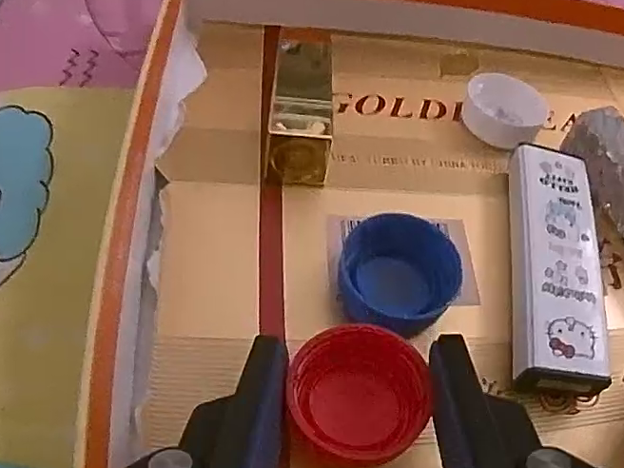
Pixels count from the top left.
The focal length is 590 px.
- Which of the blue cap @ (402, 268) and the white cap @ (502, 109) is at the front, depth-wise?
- the blue cap
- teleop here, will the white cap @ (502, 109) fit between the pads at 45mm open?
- yes
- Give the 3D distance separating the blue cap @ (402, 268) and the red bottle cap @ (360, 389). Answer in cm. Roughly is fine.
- roughly 4cm
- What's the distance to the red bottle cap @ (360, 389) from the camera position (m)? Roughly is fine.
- roughly 0.12m
